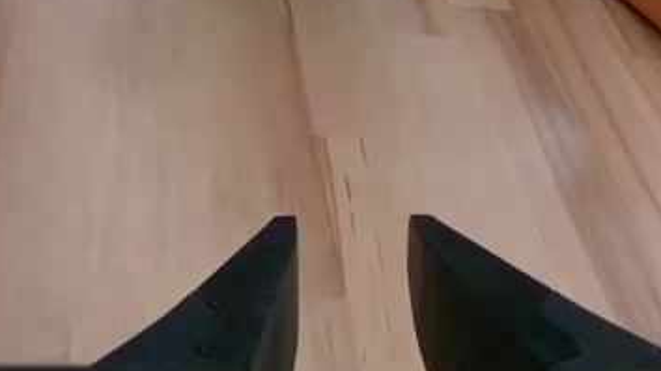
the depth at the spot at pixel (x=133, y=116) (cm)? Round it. 24 centimeters.
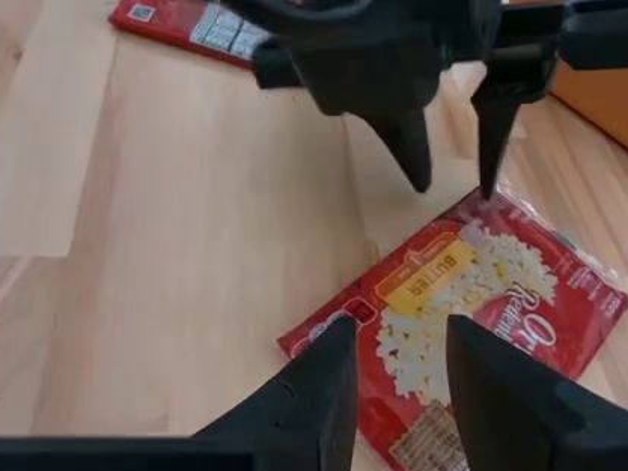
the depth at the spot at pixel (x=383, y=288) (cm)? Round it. 23 centimeters.
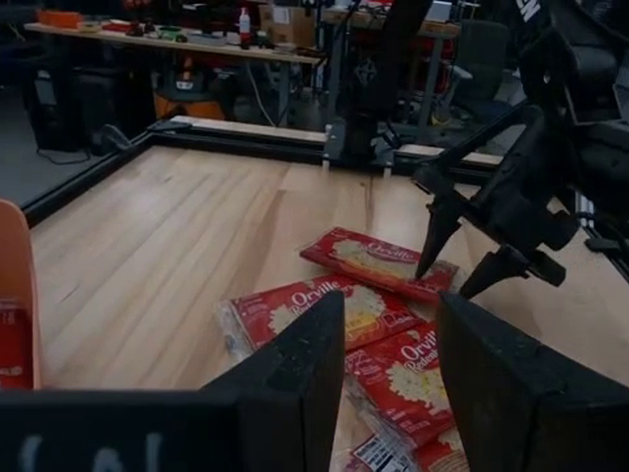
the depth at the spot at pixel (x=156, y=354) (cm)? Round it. 37 centimeters.
